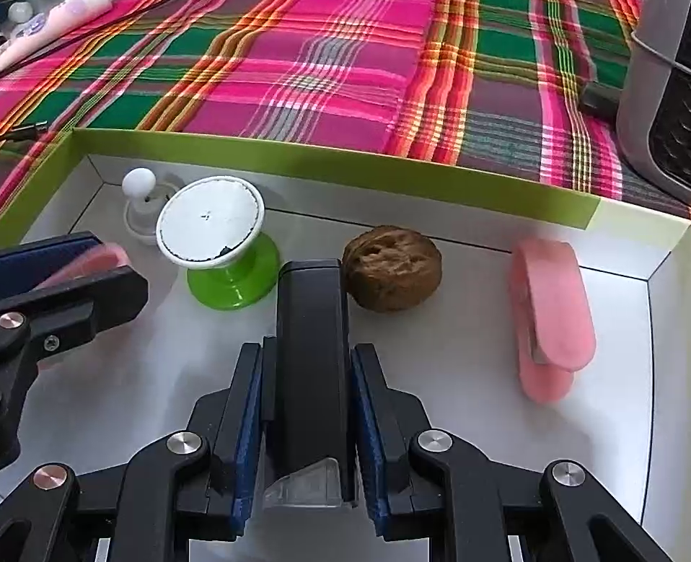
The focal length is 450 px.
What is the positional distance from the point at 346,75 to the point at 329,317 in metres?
0.153

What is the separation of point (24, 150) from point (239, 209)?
190 mm

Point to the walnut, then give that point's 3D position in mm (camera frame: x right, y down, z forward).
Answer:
(390, 267), at (13, -4, 123)

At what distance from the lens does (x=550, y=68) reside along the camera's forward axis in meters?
0.211

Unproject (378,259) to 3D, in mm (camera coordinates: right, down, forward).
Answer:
(9, -6, 124)

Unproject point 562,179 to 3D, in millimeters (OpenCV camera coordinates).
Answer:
(92, -40, 168)

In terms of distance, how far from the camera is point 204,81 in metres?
0.218

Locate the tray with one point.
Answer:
[674, 411]

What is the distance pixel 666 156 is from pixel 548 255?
0.080m

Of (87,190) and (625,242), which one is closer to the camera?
(625,242)

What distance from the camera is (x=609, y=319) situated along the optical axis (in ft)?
0.435

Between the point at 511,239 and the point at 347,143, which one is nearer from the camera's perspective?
the point at 511,239

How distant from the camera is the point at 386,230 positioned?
129mm

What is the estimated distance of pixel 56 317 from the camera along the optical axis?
100 millimetres

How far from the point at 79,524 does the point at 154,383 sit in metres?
0.074

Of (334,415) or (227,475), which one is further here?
(334,415)

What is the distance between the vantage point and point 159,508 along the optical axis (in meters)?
0.061

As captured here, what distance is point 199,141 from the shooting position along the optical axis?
142 millimetres

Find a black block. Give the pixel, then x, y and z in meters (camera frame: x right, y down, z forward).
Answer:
[309, 339], at (-0.009, 0.014, 0.108)

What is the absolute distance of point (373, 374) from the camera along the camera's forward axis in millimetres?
104
